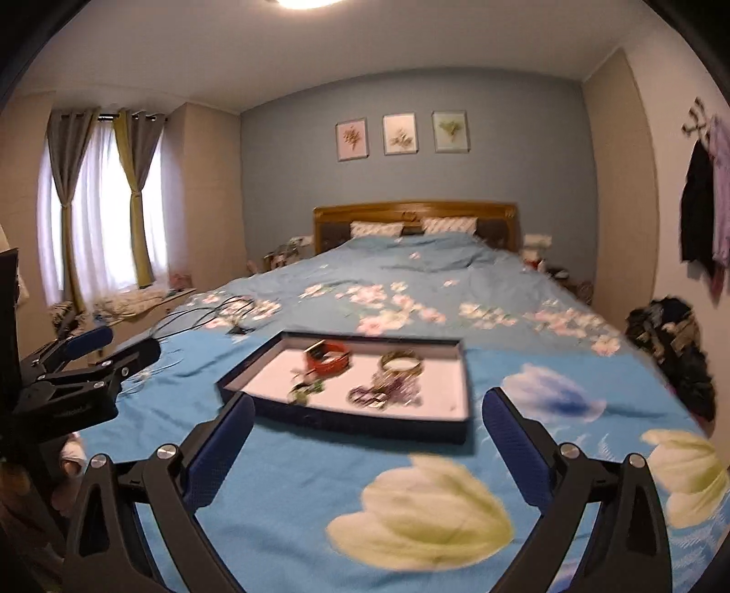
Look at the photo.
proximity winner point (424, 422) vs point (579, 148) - Point (424, 422)
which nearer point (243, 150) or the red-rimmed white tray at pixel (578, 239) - Not in the image
